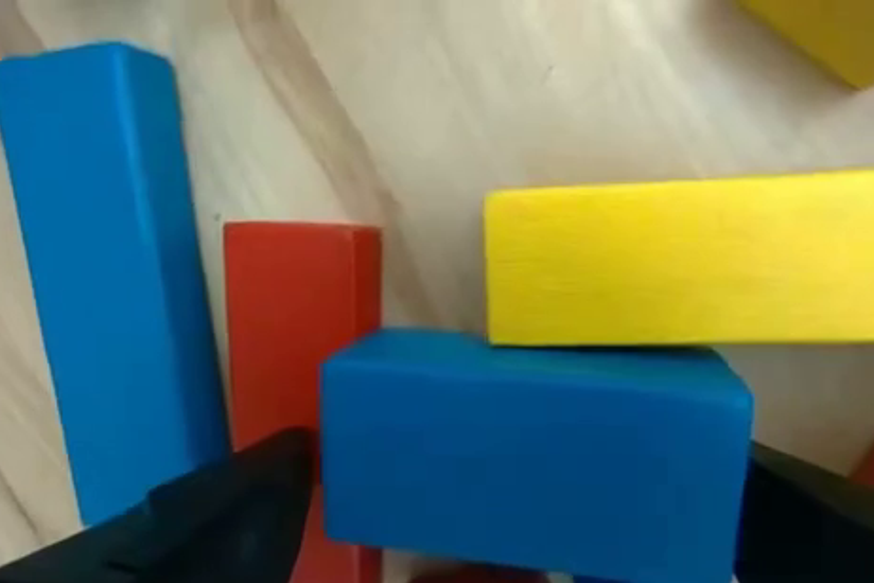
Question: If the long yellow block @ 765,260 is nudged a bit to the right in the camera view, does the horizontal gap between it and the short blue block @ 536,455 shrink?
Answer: No.

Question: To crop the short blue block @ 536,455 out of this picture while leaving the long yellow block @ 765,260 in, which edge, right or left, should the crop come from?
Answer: Left.

